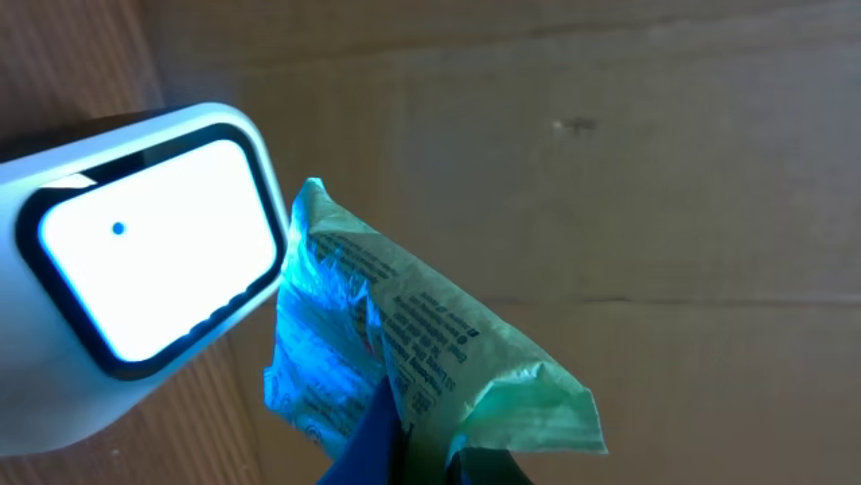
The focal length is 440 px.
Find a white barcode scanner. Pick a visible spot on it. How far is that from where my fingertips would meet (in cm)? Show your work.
Where the fingertips would meet: pixel (425, 401), depth ≈ 9.5 cm
White barcode scanner: pixel (144, 220), depth ≈ 14.7 cm
Forward = object depth − fingertip depth = 14.7 − 9.5 = 5.2 cm
Right of the fingertips ≈ -9.6 cm
Down from the fingertips ≈ -4.2 cm
Distance = √(forward² + right² + down²) = √(5.2² + (-9.6)² + (-4.2)²) = 11.7 cm
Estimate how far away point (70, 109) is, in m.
0.193
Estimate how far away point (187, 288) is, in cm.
16.5
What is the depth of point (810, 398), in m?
0.255
